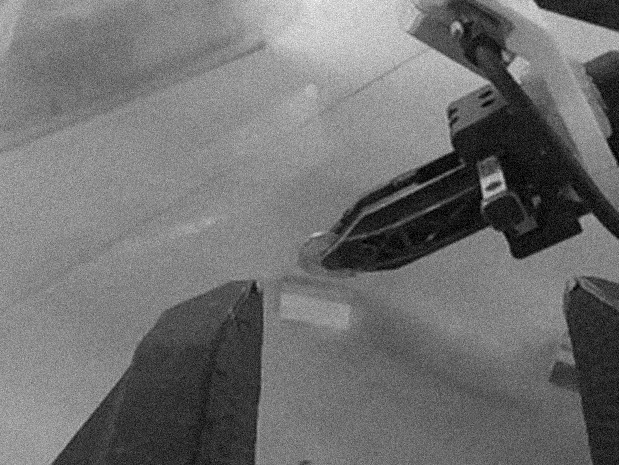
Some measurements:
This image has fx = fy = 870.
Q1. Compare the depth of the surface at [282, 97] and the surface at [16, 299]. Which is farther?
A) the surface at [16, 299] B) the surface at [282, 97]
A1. B) the surface at [282, 97]

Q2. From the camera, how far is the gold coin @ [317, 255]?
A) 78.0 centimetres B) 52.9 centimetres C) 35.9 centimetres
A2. C) 35.9 centimetres

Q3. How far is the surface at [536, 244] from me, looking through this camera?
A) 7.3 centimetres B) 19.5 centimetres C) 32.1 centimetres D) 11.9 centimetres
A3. C) 32.1 centimetres

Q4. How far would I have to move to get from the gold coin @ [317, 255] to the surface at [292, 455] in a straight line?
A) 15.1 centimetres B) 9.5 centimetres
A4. B) 9.5 centimetres

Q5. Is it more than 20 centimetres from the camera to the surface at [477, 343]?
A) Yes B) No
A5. A) Yes

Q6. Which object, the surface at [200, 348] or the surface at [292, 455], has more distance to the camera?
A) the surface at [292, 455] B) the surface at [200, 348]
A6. A) the surface at [292, 455]

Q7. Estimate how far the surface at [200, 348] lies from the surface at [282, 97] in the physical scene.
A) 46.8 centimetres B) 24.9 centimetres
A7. A) 46.8 centimetres

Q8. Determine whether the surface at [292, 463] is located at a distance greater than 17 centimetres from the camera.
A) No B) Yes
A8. B) Yes

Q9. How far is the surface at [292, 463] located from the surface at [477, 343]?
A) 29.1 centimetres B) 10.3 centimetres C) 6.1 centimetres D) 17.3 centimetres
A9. B) 10.3 centimetres

